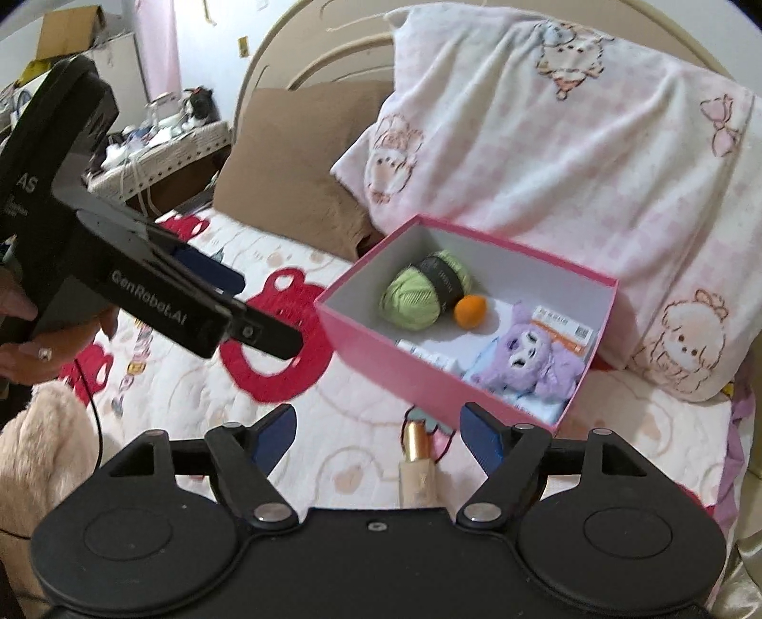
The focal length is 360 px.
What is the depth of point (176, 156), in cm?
121.5
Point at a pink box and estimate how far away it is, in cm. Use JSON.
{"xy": [381, 362], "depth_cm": 37.3}
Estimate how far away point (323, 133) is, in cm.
57.8
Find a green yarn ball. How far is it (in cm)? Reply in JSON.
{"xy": [419, 298], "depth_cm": 42.9}
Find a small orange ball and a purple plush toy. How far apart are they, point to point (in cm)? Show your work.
Small orange ball: at (469, 311), depth ≈ 43.6 cm
Purple plush toy: at (529, 357), depth ≈ 34.8 cm
Offset across the image ≈ 6.8 cm
Depth offset = 43.6 - 34.8 = 8.8 cm
Straight-line distance = sqrt(offset across the image^2 + depth offset^2) = sqrt(6.8^2 + 8.8^2) = 11.1 cm
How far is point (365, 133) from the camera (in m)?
0.51
